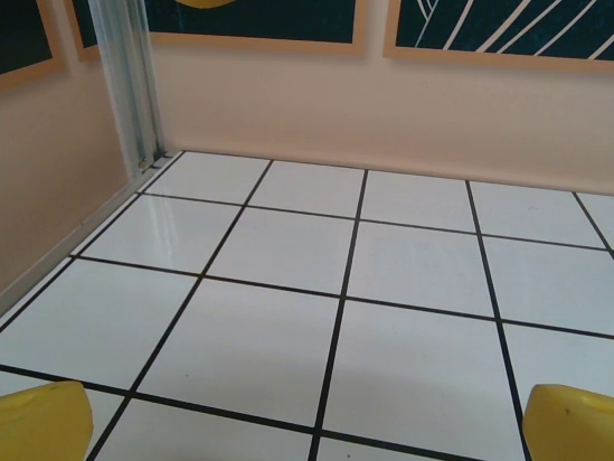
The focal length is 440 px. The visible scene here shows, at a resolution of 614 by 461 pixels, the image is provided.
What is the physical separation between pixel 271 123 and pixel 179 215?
173 millimetres

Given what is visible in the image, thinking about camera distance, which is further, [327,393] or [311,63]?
[311,63]

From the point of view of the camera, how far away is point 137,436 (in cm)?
20.8

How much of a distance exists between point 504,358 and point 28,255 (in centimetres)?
37.1

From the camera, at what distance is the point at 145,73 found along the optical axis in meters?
0.479

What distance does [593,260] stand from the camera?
338 mm

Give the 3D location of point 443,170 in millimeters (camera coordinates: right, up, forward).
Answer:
(148, 65, 484)

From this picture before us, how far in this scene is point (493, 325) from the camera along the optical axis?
27.7 centimetres

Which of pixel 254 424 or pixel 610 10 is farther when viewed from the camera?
pixel 610 10

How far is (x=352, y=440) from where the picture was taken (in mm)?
210

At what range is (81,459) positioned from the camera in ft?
0.290

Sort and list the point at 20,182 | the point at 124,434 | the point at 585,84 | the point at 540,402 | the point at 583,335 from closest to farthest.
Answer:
1. the point at 540,402
2. the point at 124,434
3. the point at 583,335
4. the point at 20,182
5. the point at 585,84

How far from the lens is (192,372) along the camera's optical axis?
0.241 m

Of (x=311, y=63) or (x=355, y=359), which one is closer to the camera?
(x=355, y=359)

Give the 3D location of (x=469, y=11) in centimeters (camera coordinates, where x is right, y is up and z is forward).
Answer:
(14.7, 19.8, 40.7)

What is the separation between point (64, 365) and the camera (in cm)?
24.3

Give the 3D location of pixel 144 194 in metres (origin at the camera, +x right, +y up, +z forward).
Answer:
(-0.150, 0.033, 0.408)

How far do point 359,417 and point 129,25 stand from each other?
0.428 metres

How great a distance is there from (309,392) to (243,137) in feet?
1.139

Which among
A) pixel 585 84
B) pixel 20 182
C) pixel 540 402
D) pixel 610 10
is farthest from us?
pixel 585 84

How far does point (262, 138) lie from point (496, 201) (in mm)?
258

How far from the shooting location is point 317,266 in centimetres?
32.3

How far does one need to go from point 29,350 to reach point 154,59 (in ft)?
1.139
